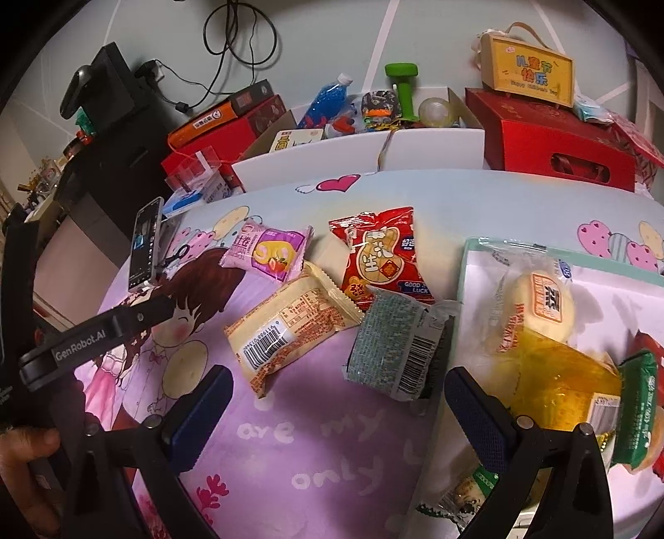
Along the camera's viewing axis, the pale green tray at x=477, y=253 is 16.8 centimetres out.
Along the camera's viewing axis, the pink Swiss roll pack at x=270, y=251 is 22.3 centimetres out.
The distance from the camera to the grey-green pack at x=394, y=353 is 14.3 centimetres.
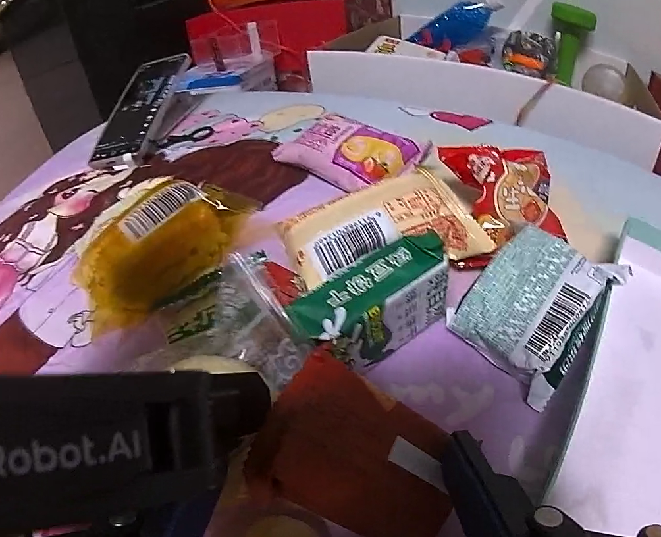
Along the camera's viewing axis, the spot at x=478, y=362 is 16.9 centimetres out.
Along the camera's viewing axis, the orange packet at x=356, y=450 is 9.9 centimetres out.
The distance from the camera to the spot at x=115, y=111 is 40.0 centimetres.
